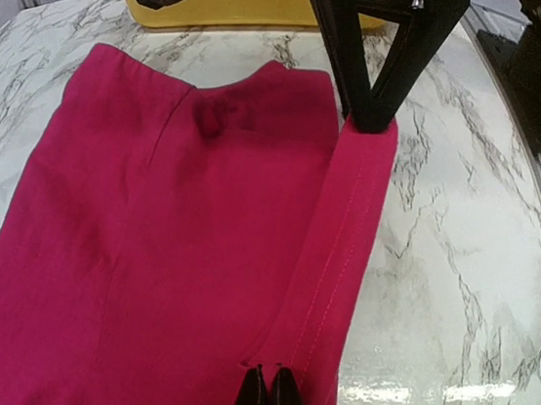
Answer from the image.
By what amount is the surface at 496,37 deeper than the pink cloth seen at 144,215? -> 148mm
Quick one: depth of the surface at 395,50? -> 134mm
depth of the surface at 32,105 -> 249mm
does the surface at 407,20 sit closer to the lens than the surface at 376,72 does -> yep
